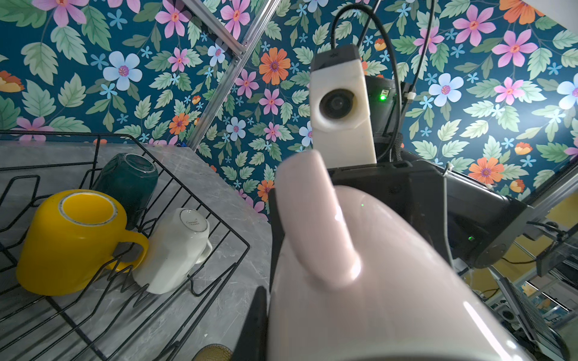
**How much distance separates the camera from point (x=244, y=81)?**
The depth is 79.7 cm.

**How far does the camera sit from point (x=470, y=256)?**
I'd say 33.3 cm.

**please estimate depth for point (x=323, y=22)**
About 69.1 cm.

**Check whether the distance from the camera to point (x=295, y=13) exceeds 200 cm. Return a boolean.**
false

